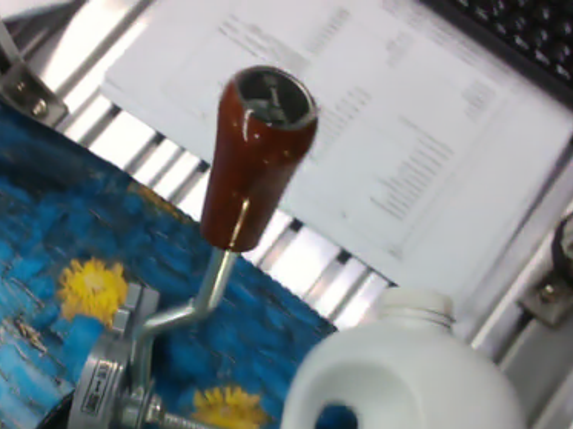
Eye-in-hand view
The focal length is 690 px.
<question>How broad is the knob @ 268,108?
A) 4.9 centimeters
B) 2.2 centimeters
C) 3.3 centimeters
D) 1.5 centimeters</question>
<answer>C</answer>
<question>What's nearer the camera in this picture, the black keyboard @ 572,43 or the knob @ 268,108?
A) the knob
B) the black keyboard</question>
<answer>A</answer>
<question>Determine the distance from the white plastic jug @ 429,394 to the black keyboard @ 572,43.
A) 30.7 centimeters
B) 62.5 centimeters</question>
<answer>A</answer>
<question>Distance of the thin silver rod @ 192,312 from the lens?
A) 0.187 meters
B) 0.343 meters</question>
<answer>B</answer>
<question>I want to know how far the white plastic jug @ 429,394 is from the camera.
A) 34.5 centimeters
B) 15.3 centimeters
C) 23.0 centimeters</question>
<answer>A</answer>
